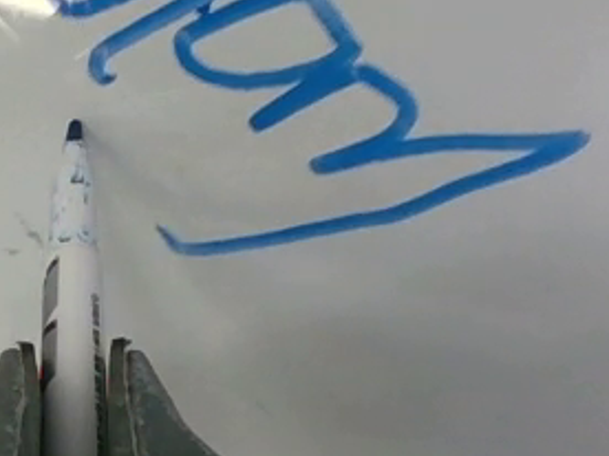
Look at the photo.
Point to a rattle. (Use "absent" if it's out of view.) absent
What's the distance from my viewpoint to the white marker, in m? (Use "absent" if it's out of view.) Approx. 0.15 m
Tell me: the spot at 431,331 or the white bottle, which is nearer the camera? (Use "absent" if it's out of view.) absent
